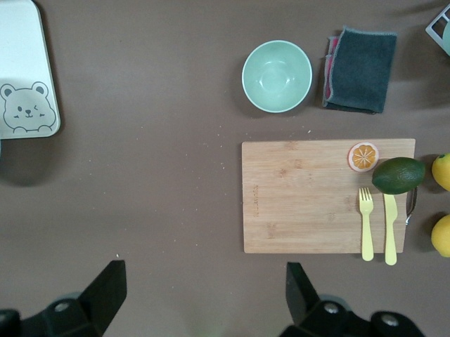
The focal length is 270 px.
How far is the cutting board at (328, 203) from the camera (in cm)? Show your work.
Actual span ≈ 23.6 cm
Opposite edges: (328, 140), (328, 253)
Apparent span = 253 - 140 = 113 px
Distance from the camera = focal length * actual span / apparent span = 270 * 23.6 / 113 = 56.4 cm
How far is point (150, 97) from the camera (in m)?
0.546
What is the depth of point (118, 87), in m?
0.546
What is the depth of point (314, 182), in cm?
54.0
